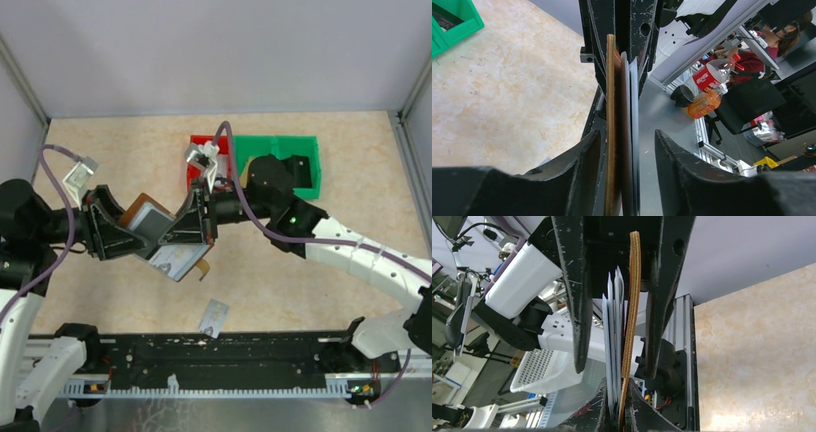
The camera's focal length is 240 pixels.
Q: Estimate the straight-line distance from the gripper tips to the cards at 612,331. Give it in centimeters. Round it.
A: 5
